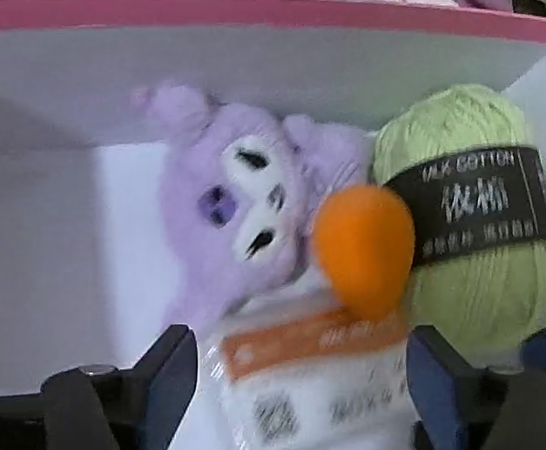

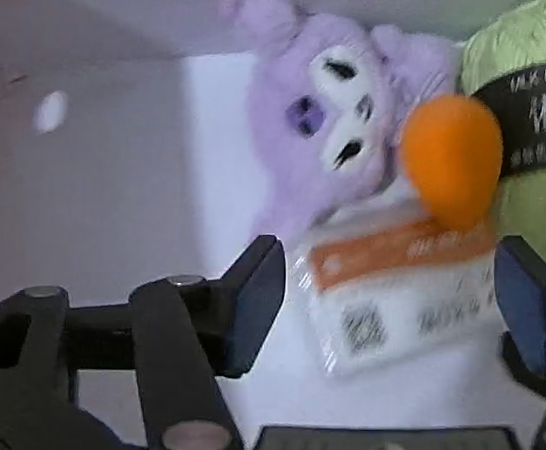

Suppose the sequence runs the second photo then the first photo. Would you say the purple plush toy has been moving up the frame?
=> no
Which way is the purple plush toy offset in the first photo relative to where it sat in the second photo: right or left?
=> left
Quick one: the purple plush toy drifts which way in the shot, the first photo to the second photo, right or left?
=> right
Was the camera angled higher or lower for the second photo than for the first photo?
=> lower
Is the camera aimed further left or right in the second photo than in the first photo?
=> left
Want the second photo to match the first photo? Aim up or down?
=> up
